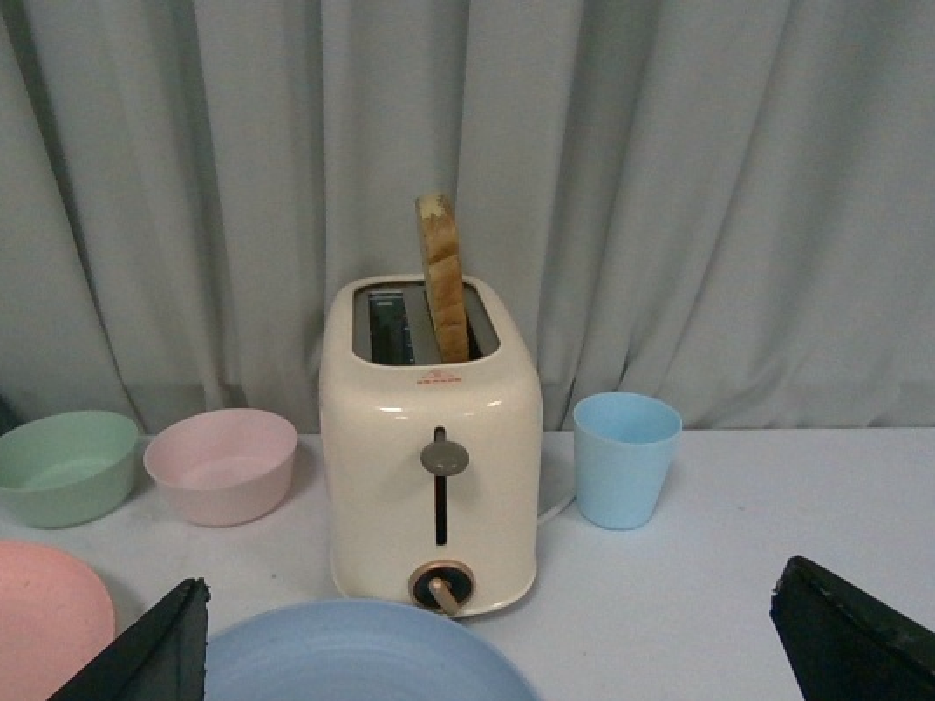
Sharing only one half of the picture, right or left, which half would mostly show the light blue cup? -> right
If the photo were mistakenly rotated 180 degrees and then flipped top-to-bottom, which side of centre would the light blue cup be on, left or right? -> left
